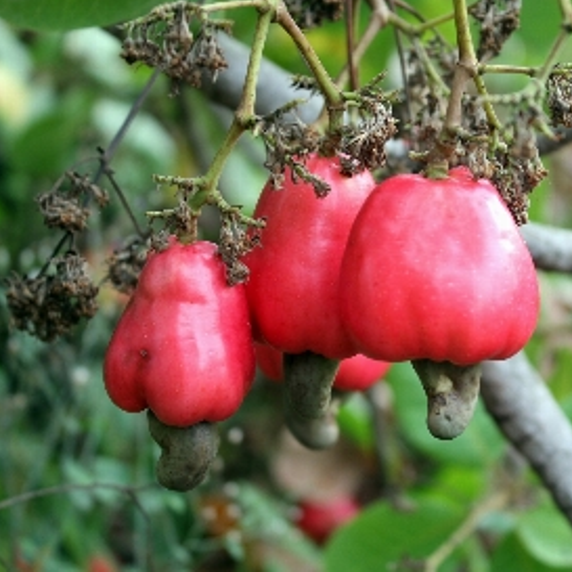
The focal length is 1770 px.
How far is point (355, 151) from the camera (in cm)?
59.5
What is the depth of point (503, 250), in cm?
57.9
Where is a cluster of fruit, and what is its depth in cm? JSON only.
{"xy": [327, 294], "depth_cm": 60.4}
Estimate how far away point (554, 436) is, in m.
0.830
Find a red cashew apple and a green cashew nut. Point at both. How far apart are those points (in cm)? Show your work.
Red cashew apple: at (304, 260), depth ≈ 60.5 cm
Green cashew nut: at (449, 394), depth ≈ 58.7 cm
Difference across the image ≈ 6.6 cm
Depth difference = 60.5 - 58.7 = 1.8 cm
Total distance = sqrt(difference across the image^2 + depth difference^2) = sqrt(6.6^2 + 1.8^2) = 6.8 cm
